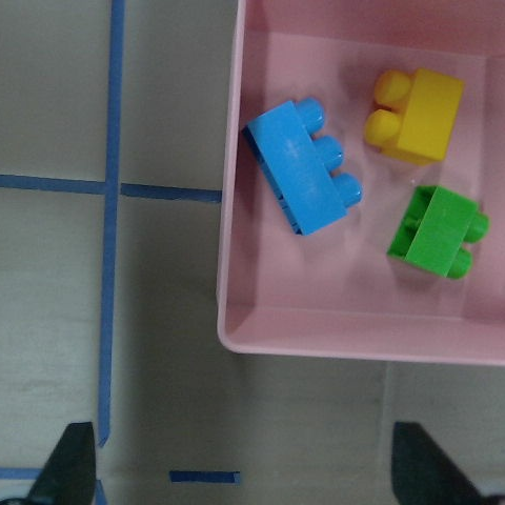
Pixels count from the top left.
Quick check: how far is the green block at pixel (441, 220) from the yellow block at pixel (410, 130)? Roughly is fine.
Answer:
3 inches
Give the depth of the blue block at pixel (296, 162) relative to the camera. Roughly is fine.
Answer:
14 inches
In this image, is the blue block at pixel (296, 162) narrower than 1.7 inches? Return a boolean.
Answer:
false
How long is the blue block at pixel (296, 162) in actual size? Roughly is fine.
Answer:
4 inches
